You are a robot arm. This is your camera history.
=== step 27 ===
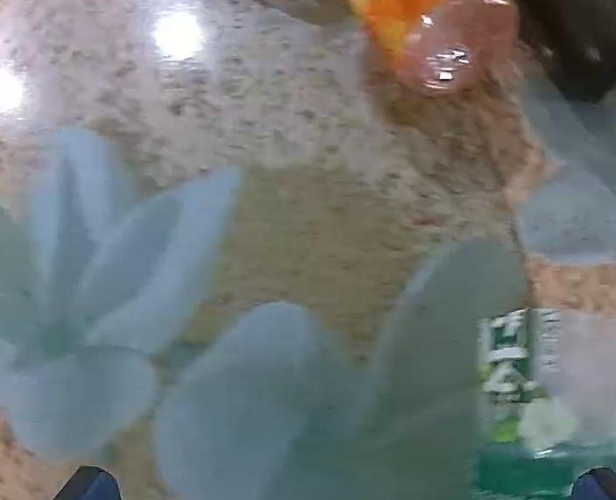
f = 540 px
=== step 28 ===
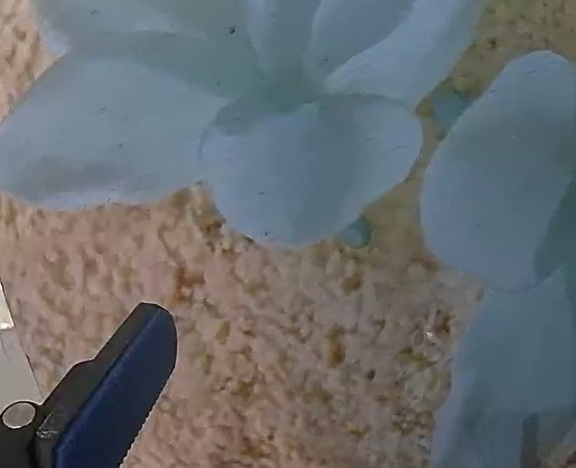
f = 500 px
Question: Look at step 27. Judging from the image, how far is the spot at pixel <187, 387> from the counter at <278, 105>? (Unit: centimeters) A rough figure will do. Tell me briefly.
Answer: It's about 13 centimetres.

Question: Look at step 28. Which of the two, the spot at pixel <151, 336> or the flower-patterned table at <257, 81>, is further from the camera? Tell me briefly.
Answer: It's the flower-patterned table at <257, 81>.

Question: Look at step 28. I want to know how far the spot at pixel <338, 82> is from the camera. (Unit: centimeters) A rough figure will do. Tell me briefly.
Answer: 16 centimetres.

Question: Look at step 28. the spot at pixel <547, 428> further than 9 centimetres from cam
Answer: Yes.

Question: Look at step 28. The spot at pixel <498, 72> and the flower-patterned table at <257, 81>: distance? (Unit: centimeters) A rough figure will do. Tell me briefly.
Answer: It comes to 9 centimetres.

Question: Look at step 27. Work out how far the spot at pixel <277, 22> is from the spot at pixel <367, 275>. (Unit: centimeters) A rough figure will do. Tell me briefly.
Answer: My estimate is 14 centimetres.

